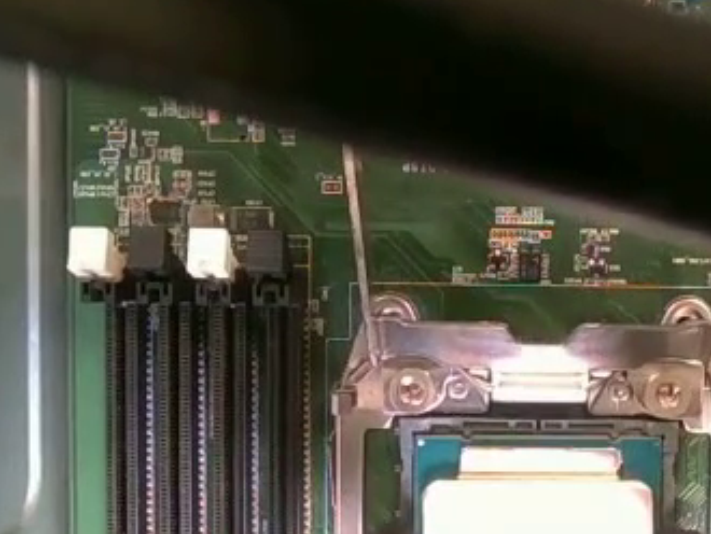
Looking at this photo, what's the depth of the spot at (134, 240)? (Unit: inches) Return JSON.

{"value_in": 5.9}

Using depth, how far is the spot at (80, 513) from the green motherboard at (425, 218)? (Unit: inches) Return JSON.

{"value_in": 3.4}

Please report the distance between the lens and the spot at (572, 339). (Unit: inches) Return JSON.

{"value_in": 5.9}

